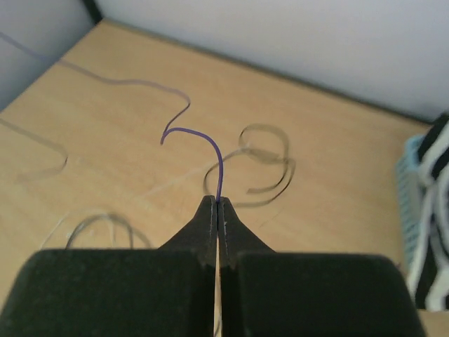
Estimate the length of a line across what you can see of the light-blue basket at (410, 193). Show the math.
True size ~ 19.7 cm
Edges: (409, 138), (409, 265)
Size in the image = 265 - 138 = 127 px
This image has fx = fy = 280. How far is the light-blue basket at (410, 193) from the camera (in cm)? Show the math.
Distance = focal length * true size / size in the image = 280 * 19.7 / 127 = 43.4 cm
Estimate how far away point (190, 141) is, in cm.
58.6
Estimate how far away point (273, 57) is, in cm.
65.2
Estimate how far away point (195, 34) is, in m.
0.72
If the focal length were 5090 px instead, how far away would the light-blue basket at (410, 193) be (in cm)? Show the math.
Distance = focal length * true size / size in the image = 5090 * 19.7 / 127 = 789.6 cm
